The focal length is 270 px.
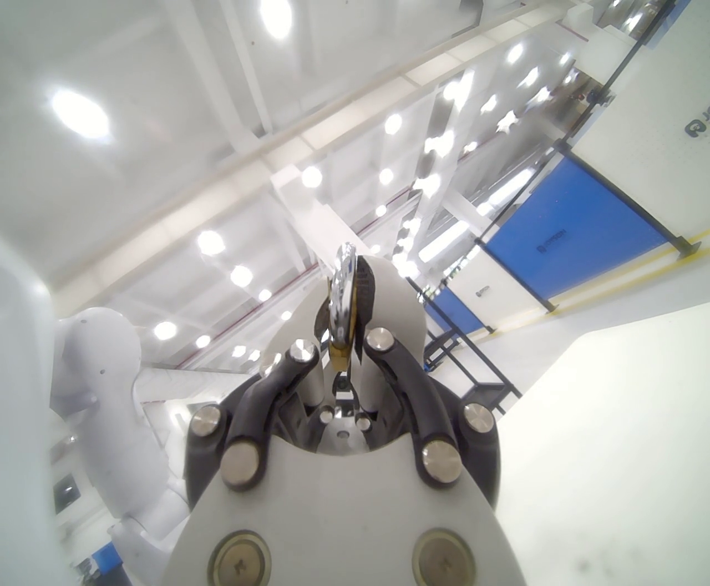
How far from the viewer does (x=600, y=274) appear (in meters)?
2.165

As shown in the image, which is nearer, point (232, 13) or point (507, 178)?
point (232, 13)

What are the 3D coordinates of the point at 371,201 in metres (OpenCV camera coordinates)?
(0.394, -1.486, 4.908)

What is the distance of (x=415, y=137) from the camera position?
4316 mm

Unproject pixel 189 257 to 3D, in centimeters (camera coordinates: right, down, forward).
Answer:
(-204.7, -30.5, 335.0)

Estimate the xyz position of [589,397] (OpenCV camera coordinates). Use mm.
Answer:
(375, 181, 392)

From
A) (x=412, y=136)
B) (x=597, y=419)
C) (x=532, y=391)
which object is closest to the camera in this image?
(x=597, y=419)

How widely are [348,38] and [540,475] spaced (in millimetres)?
3596

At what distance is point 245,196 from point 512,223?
2.701 meters

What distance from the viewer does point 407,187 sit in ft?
17.109

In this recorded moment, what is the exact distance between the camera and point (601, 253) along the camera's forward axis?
2052 mm

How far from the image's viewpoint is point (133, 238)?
8.492 ft

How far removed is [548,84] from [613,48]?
1465mm

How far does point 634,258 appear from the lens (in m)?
1.865

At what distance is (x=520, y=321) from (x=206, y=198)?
386.7 cm

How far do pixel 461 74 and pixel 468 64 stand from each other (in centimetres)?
39.7

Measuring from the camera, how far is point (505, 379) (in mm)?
1167

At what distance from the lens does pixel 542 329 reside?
2.649 meters

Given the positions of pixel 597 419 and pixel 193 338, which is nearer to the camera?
pixel 597 419

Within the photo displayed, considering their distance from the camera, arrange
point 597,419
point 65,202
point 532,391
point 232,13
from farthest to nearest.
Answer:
point 65,202, point 232,13, point 532,391, point 597,419

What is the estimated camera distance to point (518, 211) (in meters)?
2.414

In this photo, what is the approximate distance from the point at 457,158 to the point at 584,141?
3.311 meters

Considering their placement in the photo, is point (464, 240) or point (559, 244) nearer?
point (559, 244)
